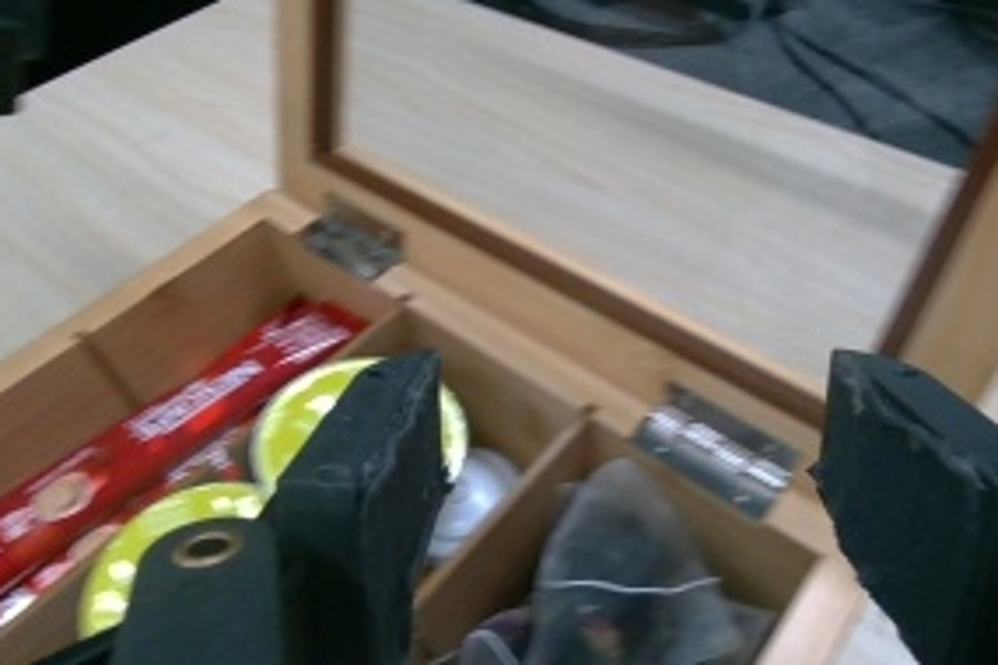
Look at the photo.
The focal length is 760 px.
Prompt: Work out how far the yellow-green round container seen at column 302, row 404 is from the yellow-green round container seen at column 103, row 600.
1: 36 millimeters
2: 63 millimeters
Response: 2

